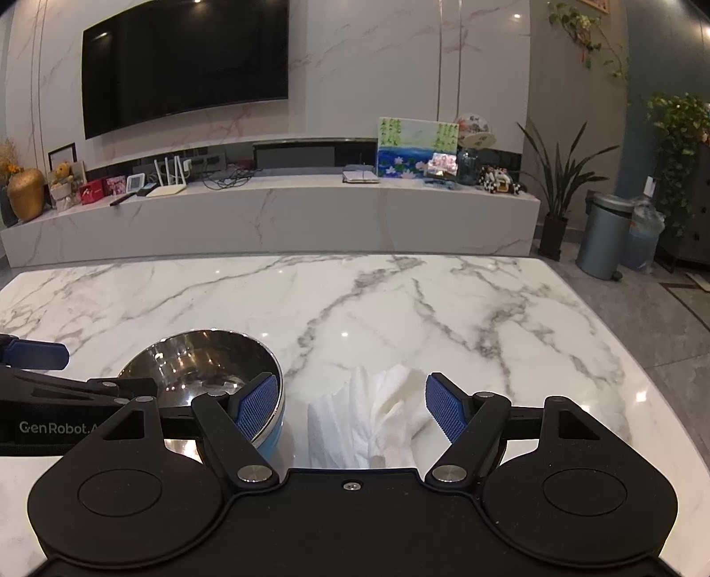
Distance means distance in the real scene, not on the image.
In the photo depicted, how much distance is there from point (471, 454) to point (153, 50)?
1.87m

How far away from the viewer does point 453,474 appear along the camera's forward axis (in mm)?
56

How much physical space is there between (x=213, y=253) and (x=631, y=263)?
2273mm

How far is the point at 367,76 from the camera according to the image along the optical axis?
1273 millimetres

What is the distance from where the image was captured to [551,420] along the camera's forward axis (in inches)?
2.85

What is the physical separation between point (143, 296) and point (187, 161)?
1.33m

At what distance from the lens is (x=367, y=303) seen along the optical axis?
0.41 meters

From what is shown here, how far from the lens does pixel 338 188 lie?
4.366 feet

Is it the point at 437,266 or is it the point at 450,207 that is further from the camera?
the point at 450,207

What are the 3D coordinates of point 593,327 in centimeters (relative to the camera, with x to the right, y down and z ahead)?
(32.9, 3.8, 36.8)

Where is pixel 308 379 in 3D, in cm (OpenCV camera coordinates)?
(-4.2, 7.4, 30.0)

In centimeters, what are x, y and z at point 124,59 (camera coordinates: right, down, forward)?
(-116.4, -121.8, 103.2)

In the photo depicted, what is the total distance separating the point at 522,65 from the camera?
1.20 metres

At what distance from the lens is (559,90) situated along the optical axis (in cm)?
124.2

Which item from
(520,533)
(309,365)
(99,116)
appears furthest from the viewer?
(99,116)

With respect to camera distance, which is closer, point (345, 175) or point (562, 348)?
point (562, 348)

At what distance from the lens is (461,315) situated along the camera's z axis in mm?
393

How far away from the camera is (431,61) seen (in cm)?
122.9

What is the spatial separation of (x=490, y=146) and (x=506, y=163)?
0.13 m

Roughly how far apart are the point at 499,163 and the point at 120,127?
6.525 ft

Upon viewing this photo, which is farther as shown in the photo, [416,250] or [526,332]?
[416,250]

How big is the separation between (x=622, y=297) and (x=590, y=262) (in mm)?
255

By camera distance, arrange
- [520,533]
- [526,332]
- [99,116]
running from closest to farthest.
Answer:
[520,533] → [526,332] → [99,116]
